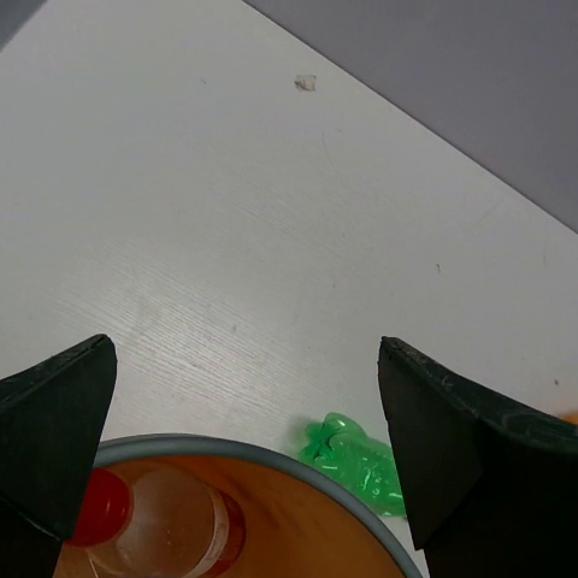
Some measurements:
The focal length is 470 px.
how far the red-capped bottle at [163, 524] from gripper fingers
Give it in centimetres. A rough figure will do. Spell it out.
Eighteen centimetres
